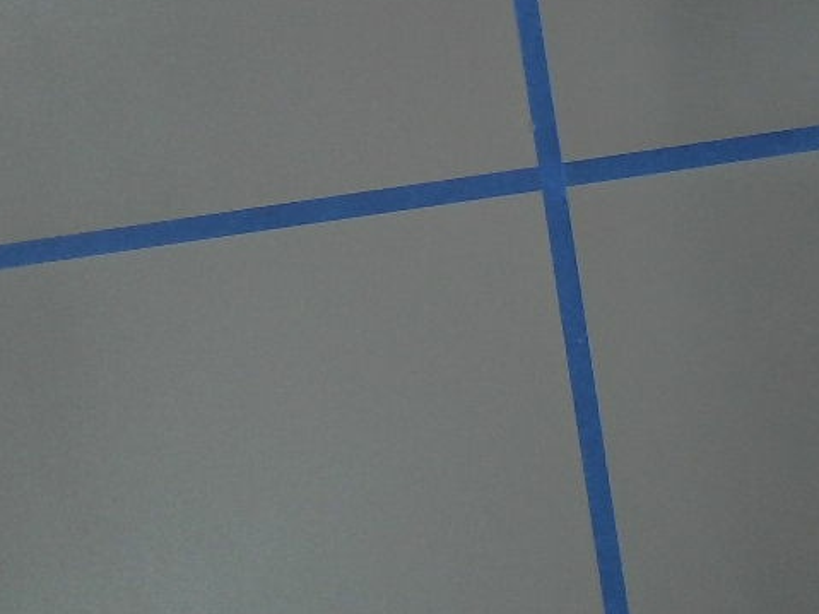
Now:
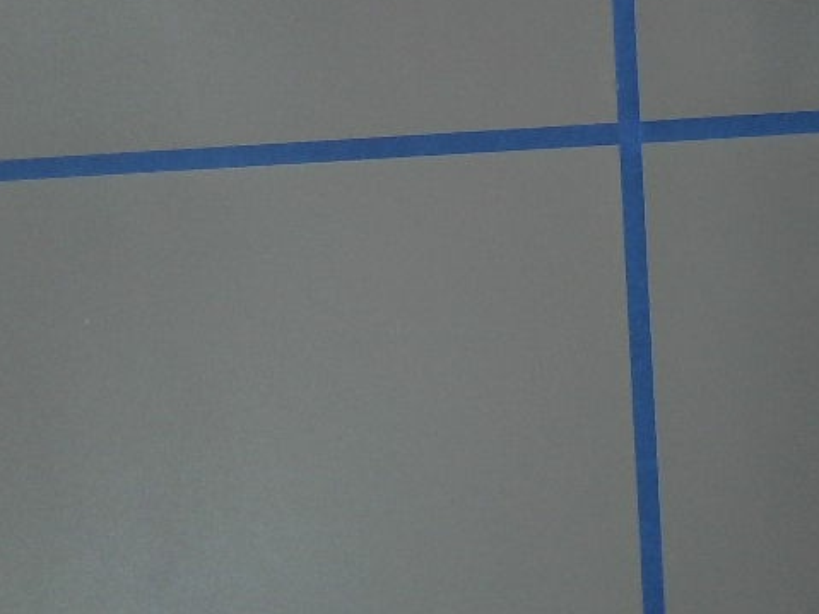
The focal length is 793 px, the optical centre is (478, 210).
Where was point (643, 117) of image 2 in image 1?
[565, 158]
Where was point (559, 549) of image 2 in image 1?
out of view
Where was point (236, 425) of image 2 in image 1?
[150, 536]
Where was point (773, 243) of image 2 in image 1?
[718, 282]
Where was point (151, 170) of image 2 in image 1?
[30, 262]
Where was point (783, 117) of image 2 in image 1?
[715, 145]
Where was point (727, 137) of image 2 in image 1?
[657, 172]
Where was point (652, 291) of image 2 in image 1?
[592, 346]
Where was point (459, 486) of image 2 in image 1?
[402, 580]
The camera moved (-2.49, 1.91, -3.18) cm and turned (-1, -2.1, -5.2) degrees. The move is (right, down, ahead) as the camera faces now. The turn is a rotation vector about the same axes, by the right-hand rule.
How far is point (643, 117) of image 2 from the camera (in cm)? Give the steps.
Same point in image 1: (565, 158)
Lens distortion: small
Without the rotation = (565, 158) rotated by (1, 2.1, 5.2) degrees = (600, 153)
Shift in x = 600 - 643 = -43 px
Pixels from centre = 600 - 478 = 122 px
Depth = (focal length × move right - pixels from centre × move ahead) / shift = (793 × (-2.49) - 122 × (-3.18)) / (-43) = (-1974.57 - (-387.96)) / (-43) = -1586.61 / (-43) = 36.9 cm
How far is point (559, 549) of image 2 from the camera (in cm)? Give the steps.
Same point in image 1: out of view, so can't triangulate
Depth by eye ≈ 37.3 cm
